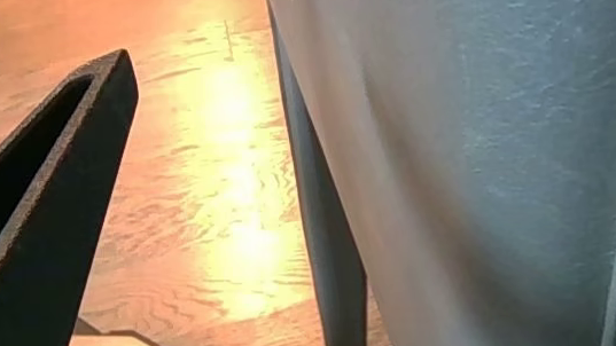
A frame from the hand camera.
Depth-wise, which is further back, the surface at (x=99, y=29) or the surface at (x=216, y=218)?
surface at (x=99, y=29)
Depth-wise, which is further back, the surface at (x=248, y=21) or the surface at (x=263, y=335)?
surface at (x=248, y=21)
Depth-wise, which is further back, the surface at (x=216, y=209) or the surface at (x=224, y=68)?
surface at (x=224, y=68)
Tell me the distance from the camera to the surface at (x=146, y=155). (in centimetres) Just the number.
112.2
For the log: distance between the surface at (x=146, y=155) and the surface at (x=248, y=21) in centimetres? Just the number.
34.1
